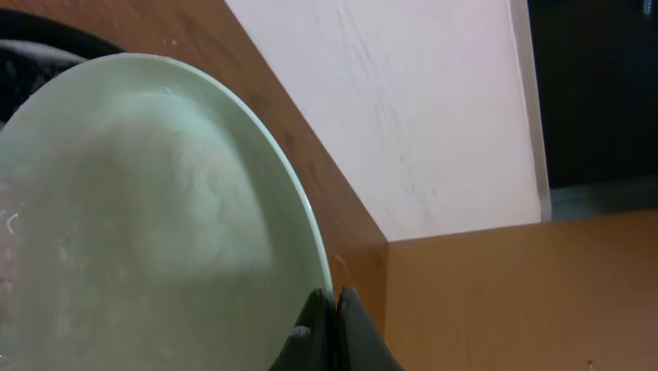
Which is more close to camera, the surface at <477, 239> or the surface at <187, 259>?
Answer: Going with the surface at <187, 259>.
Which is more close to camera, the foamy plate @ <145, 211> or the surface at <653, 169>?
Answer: Going with the foamy plate @ <145, 211>.
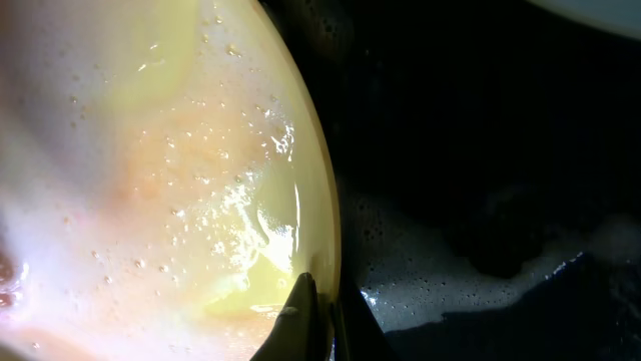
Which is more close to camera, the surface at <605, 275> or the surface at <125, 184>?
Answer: Going with the surface at <605, 275>.
